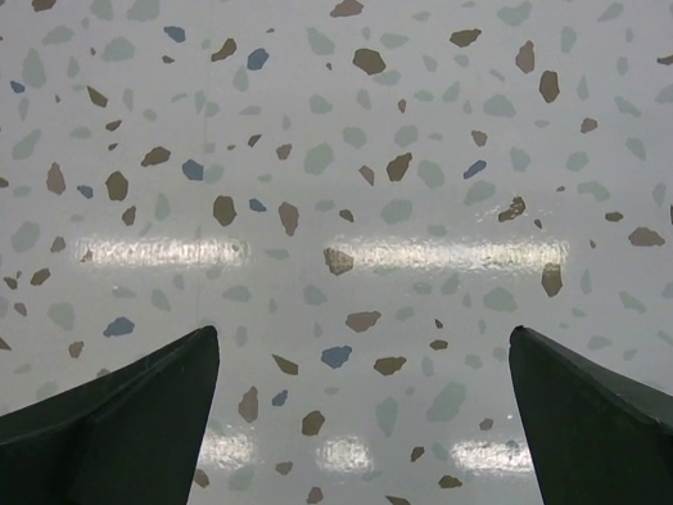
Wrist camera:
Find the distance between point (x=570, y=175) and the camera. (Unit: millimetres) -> approximately 300 millimetres
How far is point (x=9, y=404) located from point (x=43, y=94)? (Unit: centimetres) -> approximately 19.8 centimetres
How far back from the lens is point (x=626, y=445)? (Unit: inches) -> approximately 3.1 inches
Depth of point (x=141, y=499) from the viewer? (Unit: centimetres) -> approximately 9.9 centimetres
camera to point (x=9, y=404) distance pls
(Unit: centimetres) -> approximately 31.7 centimetres
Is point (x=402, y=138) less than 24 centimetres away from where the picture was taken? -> no
